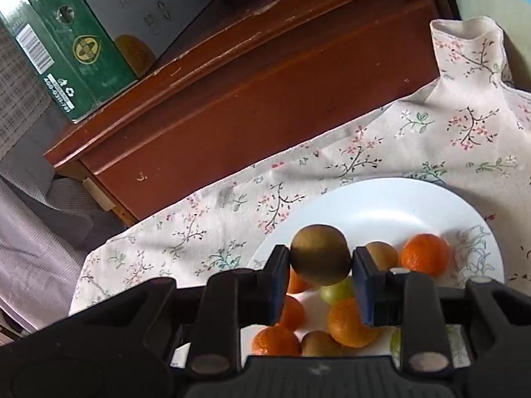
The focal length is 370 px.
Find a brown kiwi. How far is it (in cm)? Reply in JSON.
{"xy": [320, 255], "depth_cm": 13.5}
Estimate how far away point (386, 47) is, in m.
0.341
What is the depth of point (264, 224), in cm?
35.7
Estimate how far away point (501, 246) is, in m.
0.232
